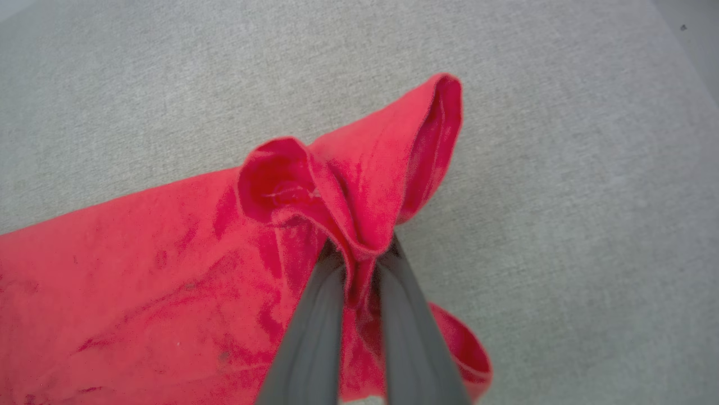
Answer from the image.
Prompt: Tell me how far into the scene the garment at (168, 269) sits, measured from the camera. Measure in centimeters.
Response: 15.4 centimeters

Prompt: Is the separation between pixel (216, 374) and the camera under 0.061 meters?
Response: no

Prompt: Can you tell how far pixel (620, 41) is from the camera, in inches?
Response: 6.0 inches

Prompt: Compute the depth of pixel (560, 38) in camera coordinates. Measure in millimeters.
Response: 158 millimeters

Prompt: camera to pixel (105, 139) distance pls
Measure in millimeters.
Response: 186 millimeters

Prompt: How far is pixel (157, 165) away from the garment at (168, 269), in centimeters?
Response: 6.8 centimeters

